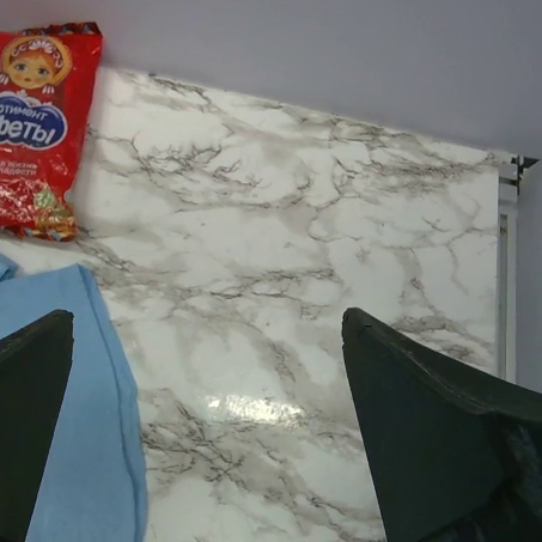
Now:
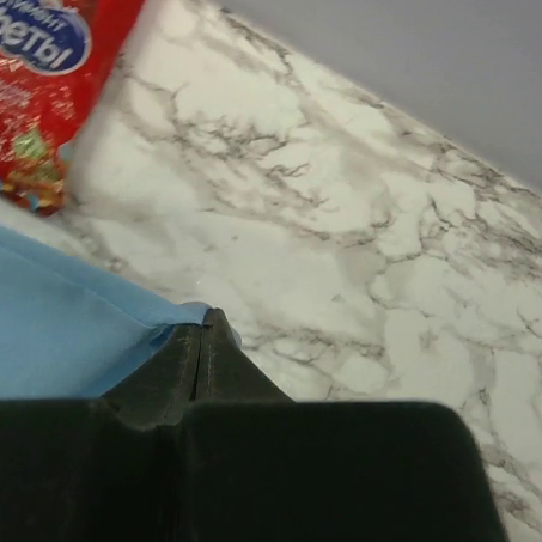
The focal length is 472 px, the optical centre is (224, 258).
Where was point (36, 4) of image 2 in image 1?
[24, 106]
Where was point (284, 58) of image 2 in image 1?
[202, 94]
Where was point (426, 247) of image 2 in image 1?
[342, 192]
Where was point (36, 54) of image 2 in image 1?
[33, 138]
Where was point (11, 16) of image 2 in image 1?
[9, 119]
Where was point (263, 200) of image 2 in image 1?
[216, 193]
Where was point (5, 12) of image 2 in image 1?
[4, 118]
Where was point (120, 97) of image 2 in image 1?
[96, 153]
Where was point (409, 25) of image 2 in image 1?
[275, 47]
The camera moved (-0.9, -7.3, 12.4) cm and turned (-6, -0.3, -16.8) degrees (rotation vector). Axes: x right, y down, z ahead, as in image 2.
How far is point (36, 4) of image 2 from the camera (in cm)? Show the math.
Same point in image 1: (24, 106)
Lens distortion: small
Without the rotation = (24, 106) rotated by (6, 0.3, 16.8) degrees = (80, -4)
Shift in x = 80 - 36 = 44 px
Pixels from centre = 80 - 224 = -144 px
Depth = (focal length * move right - pixels from centre * move ahead) / shift = (472 * (-0.9) - (-144) * 12.4) / 44 = (-424.8 - (-1785.6)) / 44 = 1360.8 / 44 = 30.9 cm
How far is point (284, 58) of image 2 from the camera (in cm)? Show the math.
Same point in image 1: (202, 94)
Lens distortion: small
Without the rotation = (202, 94) rotated by (6, 0.3, 16.8) degrees = (261, 38)
Shift in x = 261 - 284 = -23 px
Pixels from centre = 261 - 224 = 37 px
Depth = (focal length * move right - pixels from centre * move ahead) / shift = (472 * (-0.9) - 37 * 12.4) / (-23) = (-424.8 - 458.8) / (-23) = -883.6 / (-23) = 38.4 cm
